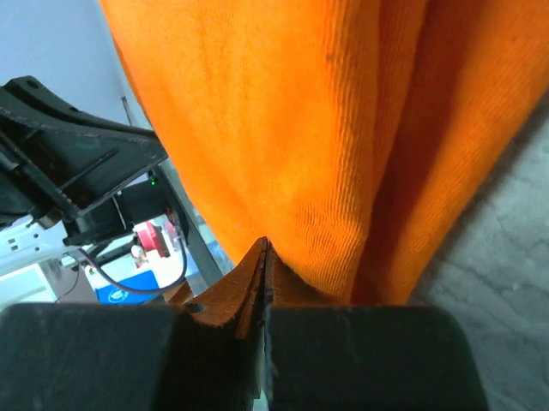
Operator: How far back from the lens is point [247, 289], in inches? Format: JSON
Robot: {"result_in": 3.5}
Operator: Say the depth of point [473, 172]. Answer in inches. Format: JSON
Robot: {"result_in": 2.4}
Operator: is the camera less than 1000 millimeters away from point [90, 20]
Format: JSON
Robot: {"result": true}
